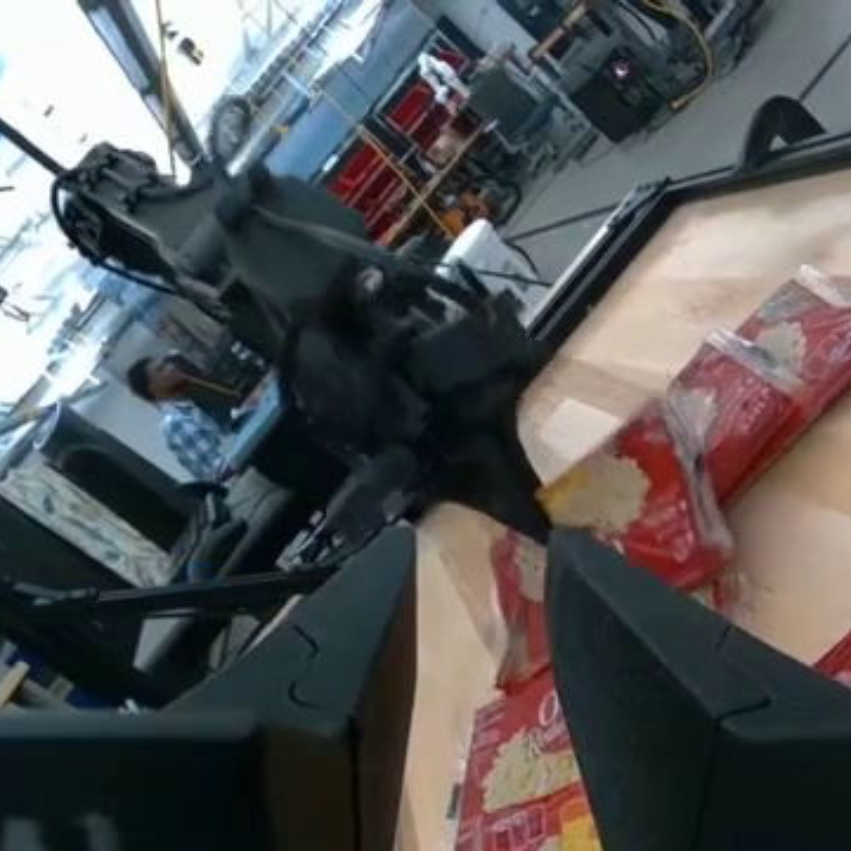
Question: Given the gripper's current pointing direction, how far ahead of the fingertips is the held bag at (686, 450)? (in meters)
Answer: Still 0.282 m.

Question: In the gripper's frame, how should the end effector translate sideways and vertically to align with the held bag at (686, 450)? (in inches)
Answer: Move the gripper 5.5 in right and 3.9 in down.

